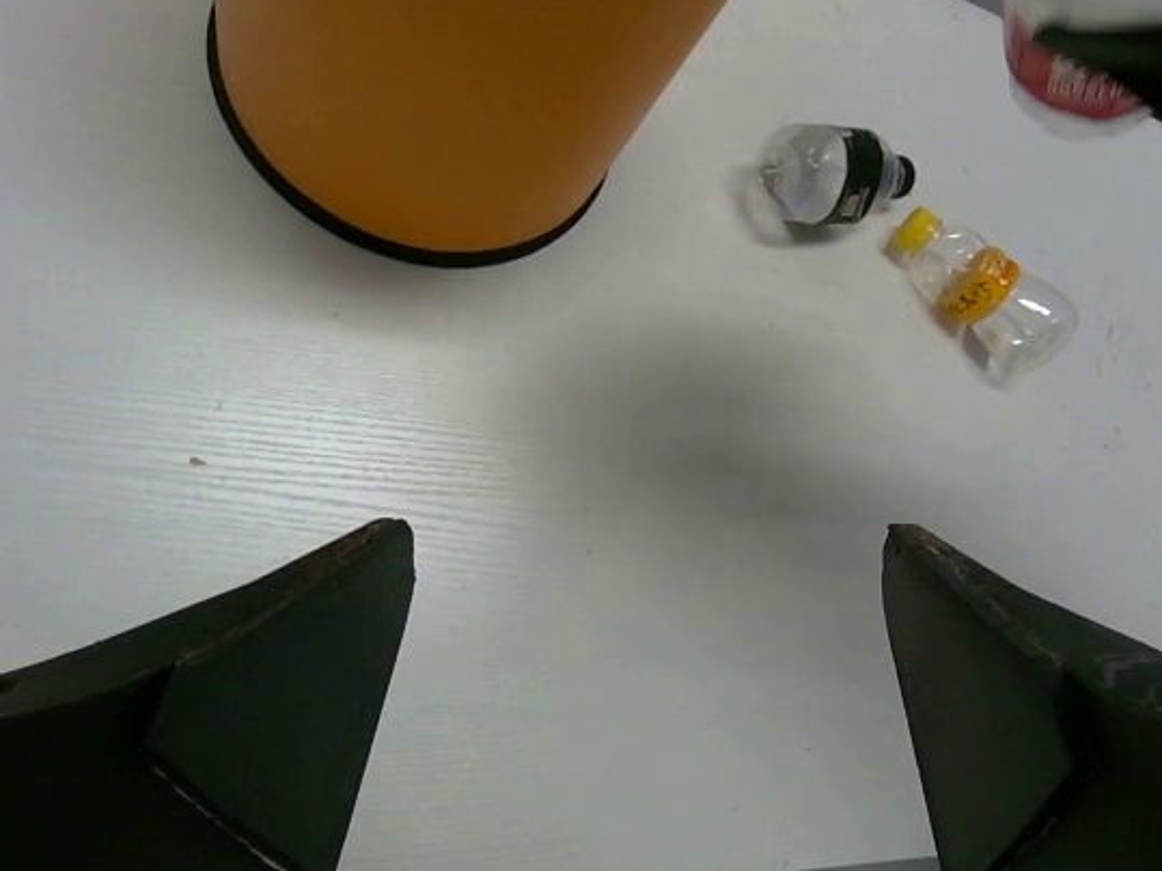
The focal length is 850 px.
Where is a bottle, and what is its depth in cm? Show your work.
Location: (1014, 320)
Edge pixels: (941, 320), (1011, 260)
Size in the image = sqrt((1011 - 941)^2 + (320 - 260)^2) = 92 px
Physical size: about 6.7 cm
Distance from the camera = focal length * physical size / size in the image = 850 * 6.7 / 92 = 61.9 cm
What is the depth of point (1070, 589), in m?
0.645
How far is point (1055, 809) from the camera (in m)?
0.080
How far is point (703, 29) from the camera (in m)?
0.357
